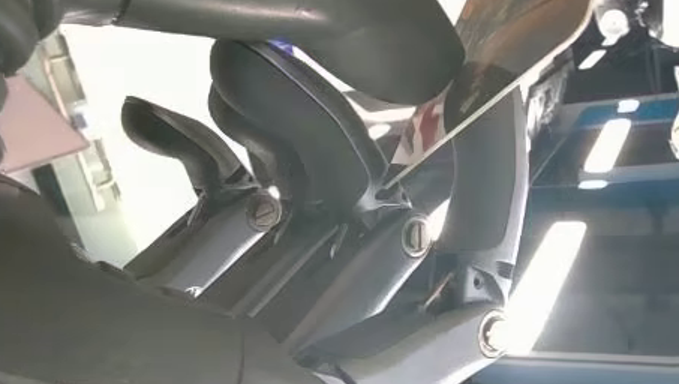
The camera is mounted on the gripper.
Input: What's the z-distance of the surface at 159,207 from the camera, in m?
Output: 3.302
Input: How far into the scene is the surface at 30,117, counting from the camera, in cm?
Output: 133.3
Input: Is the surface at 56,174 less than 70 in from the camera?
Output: No
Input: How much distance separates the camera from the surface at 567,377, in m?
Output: 2.399
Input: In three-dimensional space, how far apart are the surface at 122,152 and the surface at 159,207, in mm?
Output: 322
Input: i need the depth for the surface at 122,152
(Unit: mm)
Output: 3157
